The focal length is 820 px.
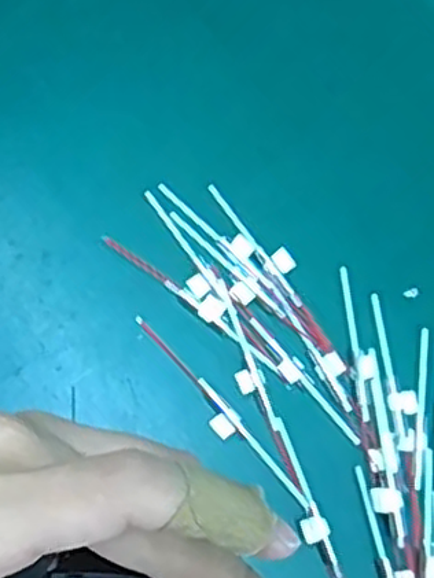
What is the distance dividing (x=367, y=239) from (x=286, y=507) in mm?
110

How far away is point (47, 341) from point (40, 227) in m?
0.047

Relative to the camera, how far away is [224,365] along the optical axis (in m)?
0.312

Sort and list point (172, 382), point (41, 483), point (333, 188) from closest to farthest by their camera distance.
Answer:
1. point (41, 483)
2. point (172, 382)
3. point (333, 188)

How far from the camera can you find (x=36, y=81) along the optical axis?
0.340 metres

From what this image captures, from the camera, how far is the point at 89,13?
1.151 feet

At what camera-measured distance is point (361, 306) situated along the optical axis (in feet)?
1.070

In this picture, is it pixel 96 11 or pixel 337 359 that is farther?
pixel 96 11

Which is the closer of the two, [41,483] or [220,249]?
[41,483]

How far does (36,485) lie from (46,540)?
0.040 feet

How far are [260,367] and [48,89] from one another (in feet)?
0.471

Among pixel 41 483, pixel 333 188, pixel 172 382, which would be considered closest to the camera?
pixel 41 483

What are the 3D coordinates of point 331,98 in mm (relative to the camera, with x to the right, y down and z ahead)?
(46, -78, 356)

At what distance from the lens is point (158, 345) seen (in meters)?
0.314

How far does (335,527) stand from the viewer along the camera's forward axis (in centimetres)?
30.0

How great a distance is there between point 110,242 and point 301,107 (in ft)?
0.325

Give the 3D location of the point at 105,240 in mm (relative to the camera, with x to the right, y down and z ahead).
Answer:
(-44, -19, 323)

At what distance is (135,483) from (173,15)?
242 millimetres

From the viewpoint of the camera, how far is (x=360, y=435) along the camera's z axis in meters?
0.311

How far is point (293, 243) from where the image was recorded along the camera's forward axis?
13.06 inches

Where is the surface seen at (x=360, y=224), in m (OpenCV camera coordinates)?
(0.055, -0.025, 0.337)

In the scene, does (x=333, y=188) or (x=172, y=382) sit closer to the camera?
(x=172, y=382)

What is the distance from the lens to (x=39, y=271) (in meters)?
0.317
